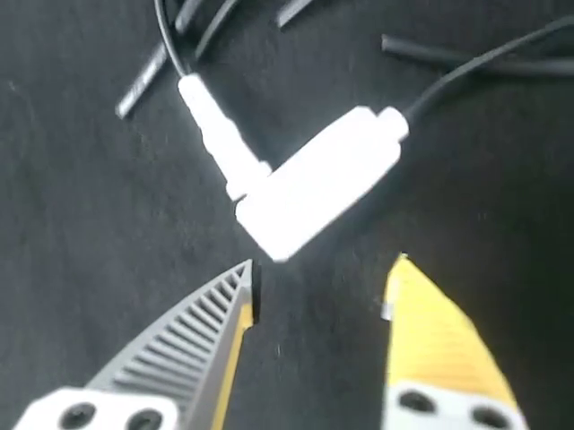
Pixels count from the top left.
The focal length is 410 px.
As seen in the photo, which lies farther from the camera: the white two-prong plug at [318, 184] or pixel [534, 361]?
Pixel [534, 361] is farther.
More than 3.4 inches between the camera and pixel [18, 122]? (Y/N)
Y
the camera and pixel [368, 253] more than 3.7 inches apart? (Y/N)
Y
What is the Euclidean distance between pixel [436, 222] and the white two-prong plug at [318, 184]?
It comes to 2.1 inches.
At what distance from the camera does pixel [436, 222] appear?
Maybe 5.6 inches.
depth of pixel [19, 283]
It's 5.9 inches away.
